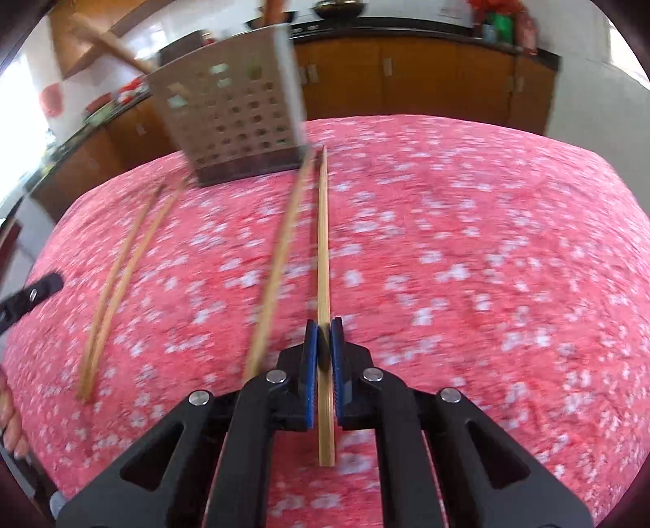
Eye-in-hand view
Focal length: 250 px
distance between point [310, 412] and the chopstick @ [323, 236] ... 11.9 centimetres
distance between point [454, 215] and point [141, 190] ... 38.5 centimetres
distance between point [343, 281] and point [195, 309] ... 9.8 centimetres
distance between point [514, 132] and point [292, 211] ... 36.4 centimetres
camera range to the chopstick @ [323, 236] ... 16.7 centimetres
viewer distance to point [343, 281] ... 14.8 centimetres
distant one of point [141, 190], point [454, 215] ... Point [141, 190]
